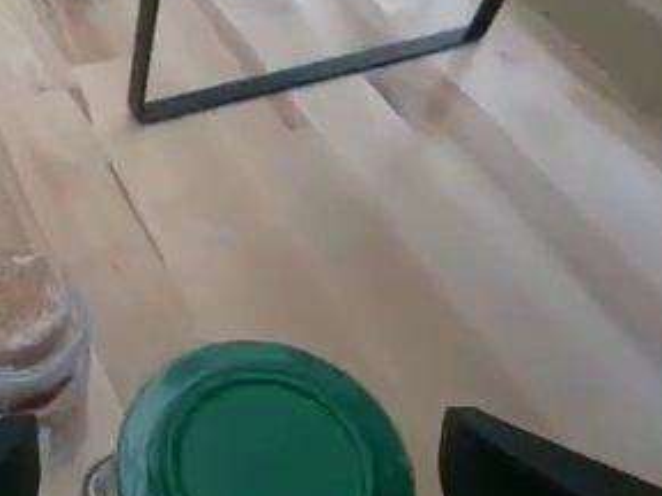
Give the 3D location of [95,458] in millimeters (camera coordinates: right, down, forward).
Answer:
(-69, 62, 208)

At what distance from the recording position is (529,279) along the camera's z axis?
1.033 ft

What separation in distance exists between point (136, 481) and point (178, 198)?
196 mm

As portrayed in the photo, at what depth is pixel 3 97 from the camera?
295 mm

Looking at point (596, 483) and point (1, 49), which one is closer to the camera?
point (596, 483)

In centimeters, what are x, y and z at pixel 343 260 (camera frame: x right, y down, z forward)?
(0.3, 0.5, 29.1)

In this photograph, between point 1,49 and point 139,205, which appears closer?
point 139,205

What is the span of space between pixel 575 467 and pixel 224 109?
0.265m

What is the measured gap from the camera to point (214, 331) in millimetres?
251

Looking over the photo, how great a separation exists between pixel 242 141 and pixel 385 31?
124 millimetres

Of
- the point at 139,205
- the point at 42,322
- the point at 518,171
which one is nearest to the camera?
the point at 42,322

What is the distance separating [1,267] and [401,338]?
0.491ft

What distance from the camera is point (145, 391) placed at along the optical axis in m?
0.109

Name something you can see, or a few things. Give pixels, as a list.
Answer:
- small clear-tan jar (10,338)

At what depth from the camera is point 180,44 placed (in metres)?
0.351

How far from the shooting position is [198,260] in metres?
0.269

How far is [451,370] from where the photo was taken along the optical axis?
27.2 cm

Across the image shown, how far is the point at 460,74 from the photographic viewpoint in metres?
0.398
